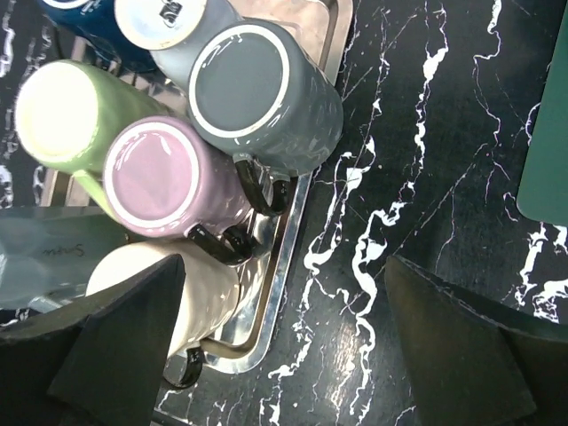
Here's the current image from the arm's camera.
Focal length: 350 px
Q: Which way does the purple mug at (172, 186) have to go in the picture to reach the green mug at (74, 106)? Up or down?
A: up
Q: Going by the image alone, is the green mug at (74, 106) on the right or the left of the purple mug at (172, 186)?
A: left
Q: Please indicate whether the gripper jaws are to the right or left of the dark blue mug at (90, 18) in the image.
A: right
